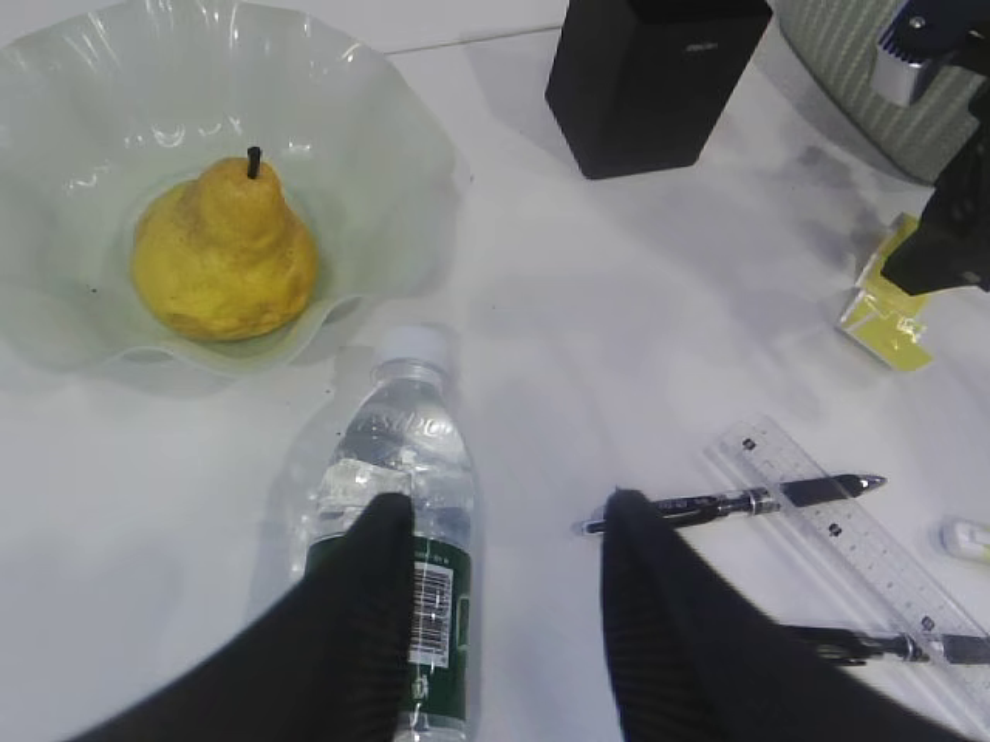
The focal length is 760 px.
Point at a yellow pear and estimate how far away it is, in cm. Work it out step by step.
Position in the image: (225, 263)
Opposite edges: (146, 303), (296, 217)
Span in pixels = √((296 - 146)² + (303 - 217)²) = 173 px
Actual span ≈ 6.8 cm
Depth = focal length · actual span / span in pixels = 760 · 6.8 / 173 = 29.9 cm
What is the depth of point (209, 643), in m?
0.280
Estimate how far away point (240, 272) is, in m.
0.300
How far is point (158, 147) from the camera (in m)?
0.386
